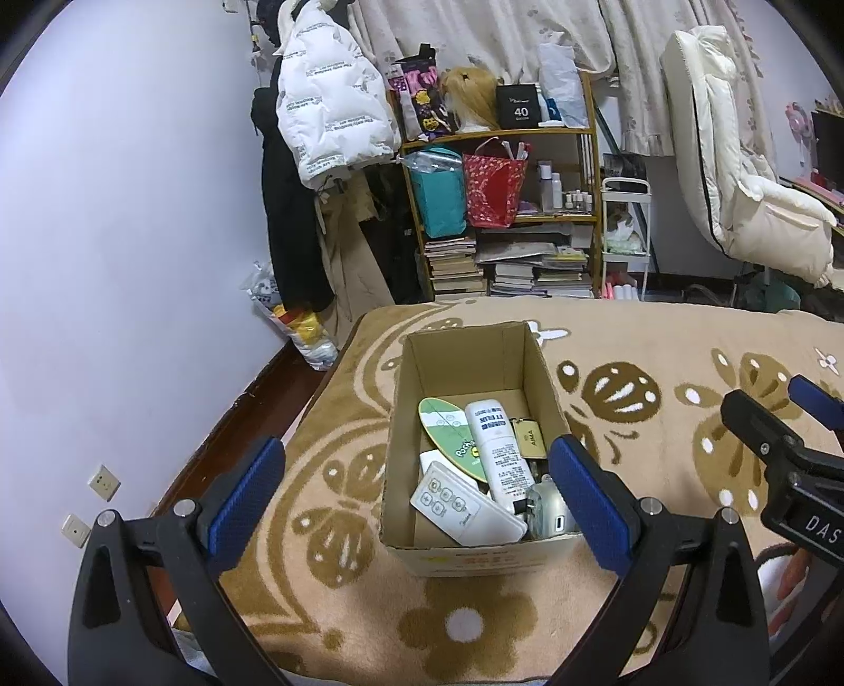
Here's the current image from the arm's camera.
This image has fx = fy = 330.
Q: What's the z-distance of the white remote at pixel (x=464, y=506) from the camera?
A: I'd estimate 10.0 inches.
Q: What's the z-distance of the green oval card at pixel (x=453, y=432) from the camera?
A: I'd estimate 13.5 inches.
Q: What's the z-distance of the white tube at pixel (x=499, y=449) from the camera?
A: I'd estimate 11.6 inches.
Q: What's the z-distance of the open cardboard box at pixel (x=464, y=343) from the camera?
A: I'd estimate 15.1 inches.
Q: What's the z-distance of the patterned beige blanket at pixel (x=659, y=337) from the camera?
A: I'd estimate 17.3 inches.
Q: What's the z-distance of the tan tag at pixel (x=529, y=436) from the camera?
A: I'd estimate 12.1 inches.
